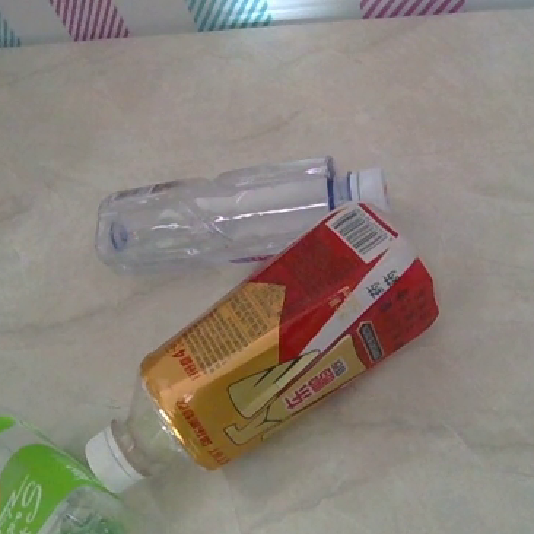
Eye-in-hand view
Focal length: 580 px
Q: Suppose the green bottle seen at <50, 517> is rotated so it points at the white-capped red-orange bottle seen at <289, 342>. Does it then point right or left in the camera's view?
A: right
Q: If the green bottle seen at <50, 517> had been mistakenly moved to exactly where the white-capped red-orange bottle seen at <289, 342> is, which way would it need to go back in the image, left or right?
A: left
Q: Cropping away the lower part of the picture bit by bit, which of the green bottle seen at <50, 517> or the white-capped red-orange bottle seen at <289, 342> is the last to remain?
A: the white-capped red-orange bottle
